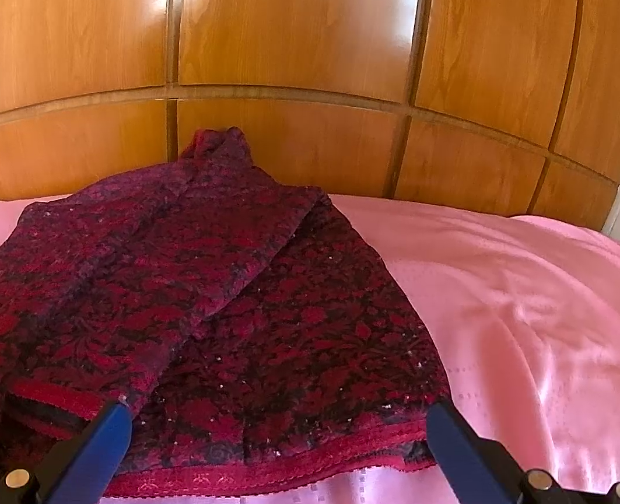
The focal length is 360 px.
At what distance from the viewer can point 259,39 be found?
1.529 ft

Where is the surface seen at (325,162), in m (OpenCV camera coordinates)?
(0.027, -0.154, 0.602)

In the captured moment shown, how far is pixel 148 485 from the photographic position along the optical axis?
0.429 feet

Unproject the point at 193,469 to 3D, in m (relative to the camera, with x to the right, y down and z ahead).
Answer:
(-0.054, 0.102, 0.140)

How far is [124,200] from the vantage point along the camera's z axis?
353 mm

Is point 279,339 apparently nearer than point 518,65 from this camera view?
Yes

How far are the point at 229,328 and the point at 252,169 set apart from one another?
29.5cm

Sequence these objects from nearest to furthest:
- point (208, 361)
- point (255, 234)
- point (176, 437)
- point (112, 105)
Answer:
point (176, 437), point (208, 361), point (255, 234), point (112, 105)

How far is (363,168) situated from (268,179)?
0.725 feet

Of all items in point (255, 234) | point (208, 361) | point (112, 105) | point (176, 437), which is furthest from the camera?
point (112, 105)

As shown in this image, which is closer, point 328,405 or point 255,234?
point 328,405

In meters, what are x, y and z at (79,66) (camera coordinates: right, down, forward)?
(-0.348, -0.316, 0.428)

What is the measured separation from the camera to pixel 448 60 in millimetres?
518

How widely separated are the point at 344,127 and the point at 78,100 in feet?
1.45

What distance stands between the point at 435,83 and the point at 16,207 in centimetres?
72.2

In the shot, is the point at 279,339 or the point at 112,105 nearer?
the point at 279,339

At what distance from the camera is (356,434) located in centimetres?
16.0

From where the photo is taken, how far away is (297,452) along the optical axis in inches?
6.21

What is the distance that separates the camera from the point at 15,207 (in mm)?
435

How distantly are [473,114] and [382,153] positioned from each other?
0.646ft

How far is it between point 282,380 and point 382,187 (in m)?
0.51

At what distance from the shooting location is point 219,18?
43.7 cm

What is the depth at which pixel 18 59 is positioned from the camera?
1.263 feet
